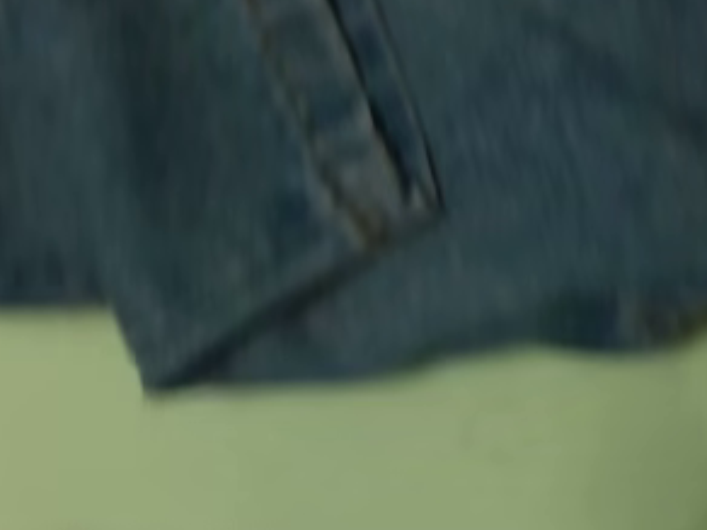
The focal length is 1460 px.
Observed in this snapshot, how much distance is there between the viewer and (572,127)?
320mm

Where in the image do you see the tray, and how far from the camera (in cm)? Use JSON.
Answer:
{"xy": [279, 494], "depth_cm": 36.6}

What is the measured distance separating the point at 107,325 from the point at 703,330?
0.146 metres

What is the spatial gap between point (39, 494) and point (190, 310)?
0.242 ft

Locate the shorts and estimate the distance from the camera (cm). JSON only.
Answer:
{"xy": [352, 59], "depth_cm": 33.0}

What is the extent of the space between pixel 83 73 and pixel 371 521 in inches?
5.01

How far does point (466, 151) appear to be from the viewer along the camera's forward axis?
0.325 m

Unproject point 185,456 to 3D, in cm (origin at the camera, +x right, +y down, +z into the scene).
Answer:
(-4.2, 4.8, 36.9)

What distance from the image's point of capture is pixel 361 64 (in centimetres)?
32.9

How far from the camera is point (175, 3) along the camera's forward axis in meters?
0.333

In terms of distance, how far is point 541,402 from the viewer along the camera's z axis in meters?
0.356

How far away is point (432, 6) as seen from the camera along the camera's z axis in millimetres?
328

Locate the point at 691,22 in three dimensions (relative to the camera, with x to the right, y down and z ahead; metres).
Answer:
(0.074, -0.053, 0.322)

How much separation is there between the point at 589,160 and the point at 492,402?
70 millimetres

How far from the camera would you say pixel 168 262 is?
13.25 inches

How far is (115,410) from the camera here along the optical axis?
36.9cm
